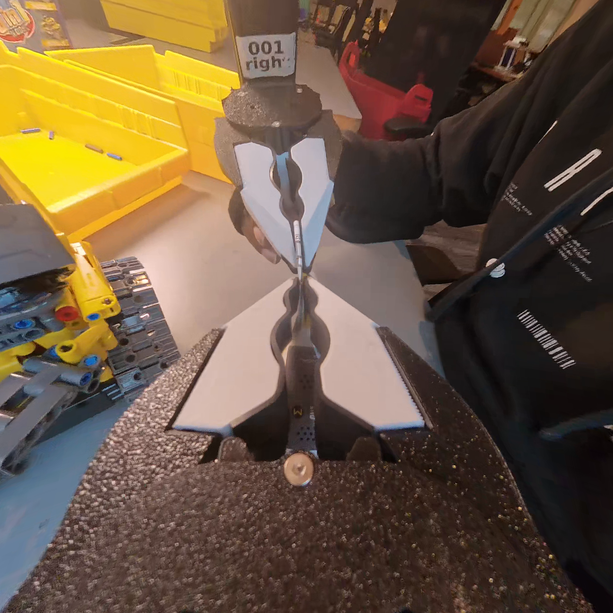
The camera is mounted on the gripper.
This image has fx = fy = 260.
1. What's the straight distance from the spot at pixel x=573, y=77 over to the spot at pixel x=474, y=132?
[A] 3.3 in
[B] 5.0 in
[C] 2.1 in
[A]
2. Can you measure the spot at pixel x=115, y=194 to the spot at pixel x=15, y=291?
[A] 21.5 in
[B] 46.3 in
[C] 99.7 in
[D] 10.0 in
[D]
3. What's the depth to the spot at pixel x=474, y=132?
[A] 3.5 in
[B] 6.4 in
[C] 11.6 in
[C]
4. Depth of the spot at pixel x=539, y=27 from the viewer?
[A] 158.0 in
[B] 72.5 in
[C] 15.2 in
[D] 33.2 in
[A]
